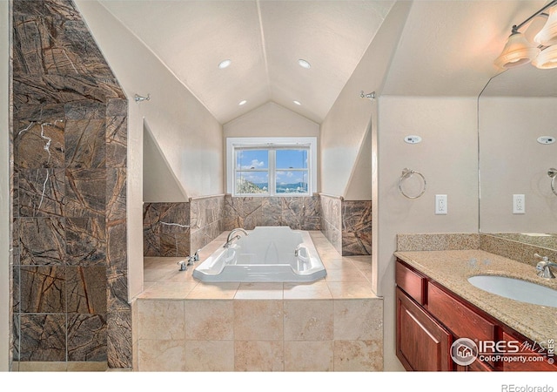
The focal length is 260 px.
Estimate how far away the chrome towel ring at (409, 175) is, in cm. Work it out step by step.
Endpoints: (412, 169), (412, 199)
True span: about 19.9 cm
Apparent span = 199 - 169 = 30 px
Distance from the camera = focal length * true span / apparent span = 260 * 19.9 / 30 = 172.5 cm
